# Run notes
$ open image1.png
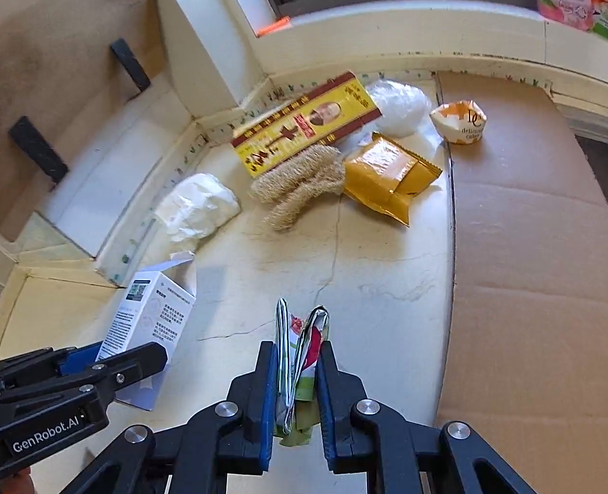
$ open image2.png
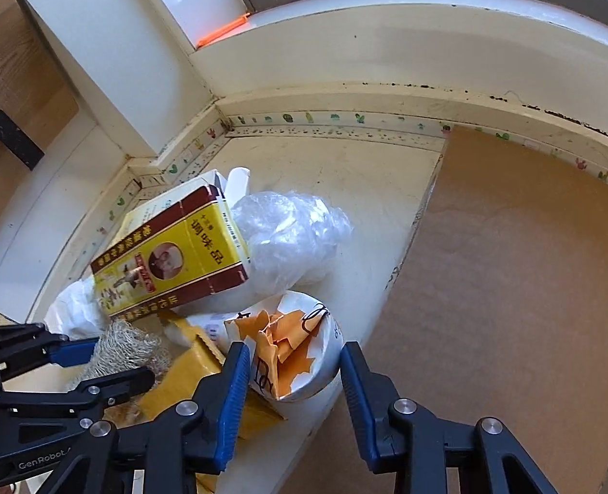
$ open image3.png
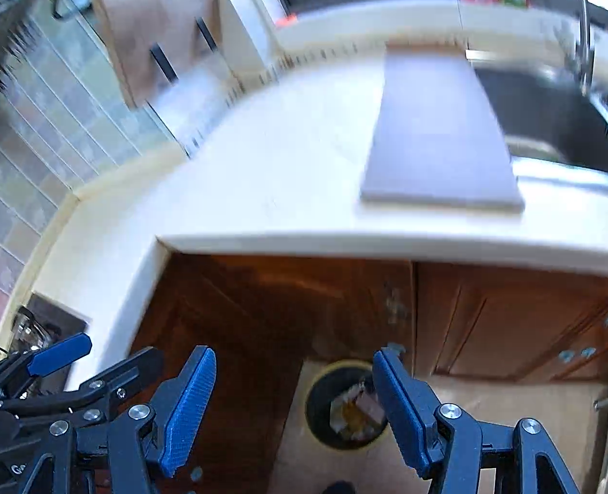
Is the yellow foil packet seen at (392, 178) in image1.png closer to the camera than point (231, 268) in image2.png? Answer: No
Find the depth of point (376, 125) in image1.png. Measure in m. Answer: 0.249 m
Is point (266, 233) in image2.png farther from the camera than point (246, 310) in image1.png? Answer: No
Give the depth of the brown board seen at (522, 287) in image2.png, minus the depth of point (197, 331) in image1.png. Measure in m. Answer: -0.093 m
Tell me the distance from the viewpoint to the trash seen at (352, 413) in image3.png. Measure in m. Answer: 0.740 m
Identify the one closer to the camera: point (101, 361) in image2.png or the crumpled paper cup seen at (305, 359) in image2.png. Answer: The crumpled paper cup seen at (305, 359) in image2.png
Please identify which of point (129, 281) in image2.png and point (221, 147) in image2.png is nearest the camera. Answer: Point (129, 281) in image2.png
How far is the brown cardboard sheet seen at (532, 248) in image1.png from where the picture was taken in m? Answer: 0.161 m
